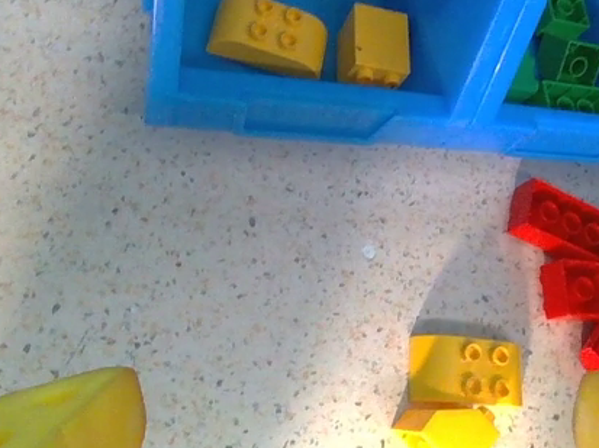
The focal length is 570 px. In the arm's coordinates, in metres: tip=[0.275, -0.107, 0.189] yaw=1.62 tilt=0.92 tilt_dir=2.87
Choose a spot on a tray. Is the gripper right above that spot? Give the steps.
Tray: pixel (306, 115)
Spot straight below the gripper: (205, 411)
Offset right in the picture ≈ 0.026 m
Offset up in the picture ≈ 0.128 m
Picture right, in the arm's axes = (cos(yaw), sin(yaw)) = (cos(1.62), sin(1.62)) = (-0.049, 0.999)
Picture up, in the arm's axes = (-sin(yaw), cos(yaw)) = (-0.999, -0.049)
Move = offset right × picture right + offset up × picture up = 0.026 × (-0.049, 0.999) + 0.128 × (-0.999, -0.049) = (-0.129, 0.020) m
Target = tip + move = (0.275, -0.107) + (-0.129, 0.020) = (0.146, -0.087) m
Length of the move = √((-0.129)² + 0.020²) = 0.131 m
Lined up (within 0.02 m)? 0.131 ≥ 0.02, so no
